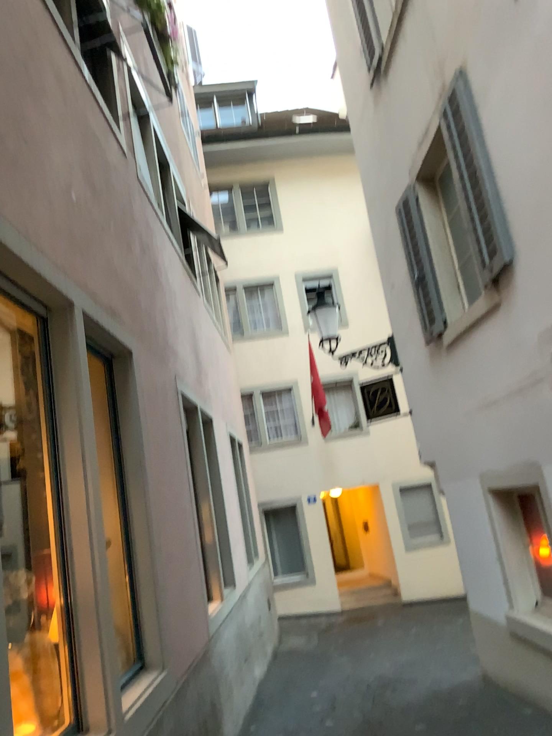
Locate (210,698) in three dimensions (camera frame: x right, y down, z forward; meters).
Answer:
(-0.47, 2.46, 4.46)

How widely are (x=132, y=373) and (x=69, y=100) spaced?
1.76 m

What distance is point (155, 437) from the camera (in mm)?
4320

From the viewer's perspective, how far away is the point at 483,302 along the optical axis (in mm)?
4684

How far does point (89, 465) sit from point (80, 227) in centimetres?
139

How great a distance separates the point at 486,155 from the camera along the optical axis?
4258mm

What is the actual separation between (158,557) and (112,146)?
10.2 ft

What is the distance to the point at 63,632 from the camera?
2.88 m

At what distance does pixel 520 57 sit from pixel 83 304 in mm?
2966

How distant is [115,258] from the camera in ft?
13.7

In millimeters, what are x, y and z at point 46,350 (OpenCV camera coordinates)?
(-1147, -47, 3074)

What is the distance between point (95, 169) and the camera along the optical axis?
4.03 meters

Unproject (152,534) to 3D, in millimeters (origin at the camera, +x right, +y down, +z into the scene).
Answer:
(-778, 1111, 3900)

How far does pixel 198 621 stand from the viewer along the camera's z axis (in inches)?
182

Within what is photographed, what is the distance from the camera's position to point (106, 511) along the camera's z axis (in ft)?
12.7

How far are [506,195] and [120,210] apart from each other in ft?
9.07

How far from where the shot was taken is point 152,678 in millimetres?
3314
